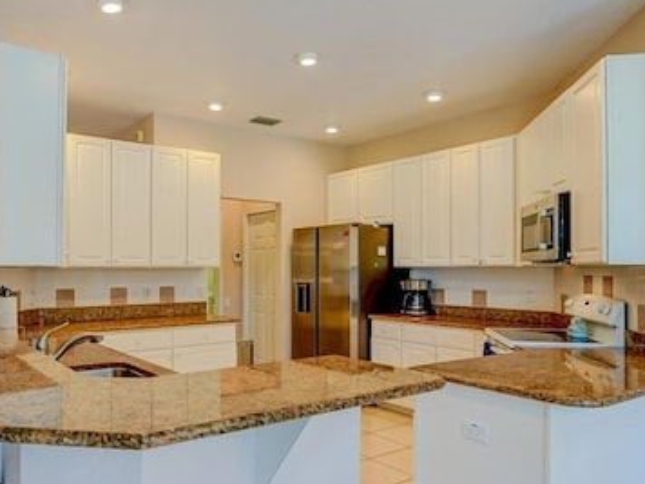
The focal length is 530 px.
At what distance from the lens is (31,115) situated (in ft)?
8.53

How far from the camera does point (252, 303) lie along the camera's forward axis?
6.49 metres

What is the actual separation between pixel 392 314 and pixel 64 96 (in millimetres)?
3411

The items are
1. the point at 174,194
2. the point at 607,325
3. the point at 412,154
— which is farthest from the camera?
the point at 412,154

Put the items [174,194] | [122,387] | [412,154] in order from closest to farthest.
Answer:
[122,387]
[174,194]
[412,154]

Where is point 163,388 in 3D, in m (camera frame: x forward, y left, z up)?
(1.18, 0.36, -0.34)

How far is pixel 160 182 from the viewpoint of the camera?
442cm

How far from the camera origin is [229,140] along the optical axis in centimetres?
517

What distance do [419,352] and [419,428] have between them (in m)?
2.26

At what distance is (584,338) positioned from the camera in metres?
3.31

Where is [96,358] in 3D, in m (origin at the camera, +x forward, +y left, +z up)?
(2.60, 1.14, -0.59)

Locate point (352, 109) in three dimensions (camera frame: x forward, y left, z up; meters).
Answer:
(4.73, -0.25, 1.14)

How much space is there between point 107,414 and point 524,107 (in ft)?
14.5

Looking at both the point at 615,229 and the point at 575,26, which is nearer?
the point at 615,229

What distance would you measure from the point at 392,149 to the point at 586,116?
2825 mm

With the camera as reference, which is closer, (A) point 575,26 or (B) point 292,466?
(B) point 292,466

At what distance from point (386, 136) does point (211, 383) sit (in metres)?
4.78

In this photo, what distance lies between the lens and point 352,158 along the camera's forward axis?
6127mm

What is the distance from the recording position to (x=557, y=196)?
10.5ft

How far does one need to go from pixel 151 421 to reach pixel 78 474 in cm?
34

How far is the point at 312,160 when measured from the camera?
19.2ft

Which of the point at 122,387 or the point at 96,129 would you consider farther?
the point at 96,129

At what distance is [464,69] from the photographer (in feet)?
12.7
